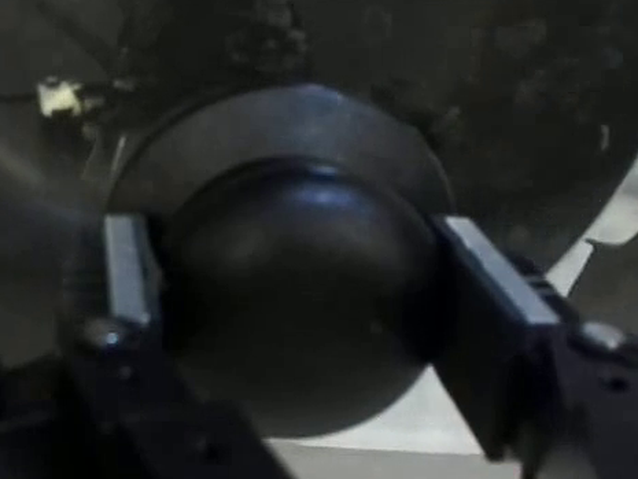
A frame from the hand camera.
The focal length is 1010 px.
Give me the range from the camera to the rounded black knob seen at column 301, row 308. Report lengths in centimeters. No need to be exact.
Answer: About 16 centimeters from the camera.
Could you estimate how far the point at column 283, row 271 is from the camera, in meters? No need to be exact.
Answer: Close to 0.15 meters.
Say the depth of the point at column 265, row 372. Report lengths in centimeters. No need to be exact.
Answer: The point at column 265, row 372 sits about 16 centimeters away.
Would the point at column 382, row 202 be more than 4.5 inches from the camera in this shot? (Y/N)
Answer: Y
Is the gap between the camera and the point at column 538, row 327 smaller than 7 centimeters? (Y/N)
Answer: N
